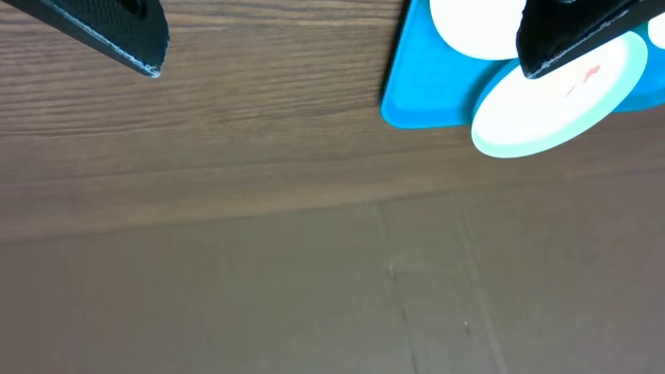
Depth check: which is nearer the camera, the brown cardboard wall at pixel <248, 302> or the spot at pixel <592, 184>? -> brown cardboard wall at pixel <248, 302>
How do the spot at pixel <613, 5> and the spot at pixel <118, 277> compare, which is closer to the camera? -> spot at pixel <613, 5>
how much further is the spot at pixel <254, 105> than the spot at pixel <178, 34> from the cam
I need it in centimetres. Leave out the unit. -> 8.8
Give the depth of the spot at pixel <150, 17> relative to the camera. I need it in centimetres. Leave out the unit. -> 8.9
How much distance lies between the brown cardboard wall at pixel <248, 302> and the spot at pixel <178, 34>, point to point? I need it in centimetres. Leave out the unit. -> 39.8
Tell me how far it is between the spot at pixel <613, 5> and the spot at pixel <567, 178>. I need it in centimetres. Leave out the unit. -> 76.7
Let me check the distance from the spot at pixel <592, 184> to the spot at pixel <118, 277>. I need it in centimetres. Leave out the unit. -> 87.2
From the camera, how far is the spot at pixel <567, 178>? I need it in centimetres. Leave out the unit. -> 70.6
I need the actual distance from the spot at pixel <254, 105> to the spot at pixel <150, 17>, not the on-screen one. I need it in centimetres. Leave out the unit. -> 29.8
